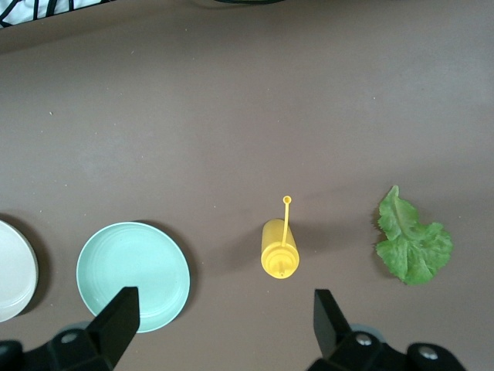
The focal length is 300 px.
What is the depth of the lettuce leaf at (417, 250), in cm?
52.2
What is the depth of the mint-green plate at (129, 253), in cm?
51.7
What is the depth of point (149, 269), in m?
0.53
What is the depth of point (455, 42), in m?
0.47
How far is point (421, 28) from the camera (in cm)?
47.0
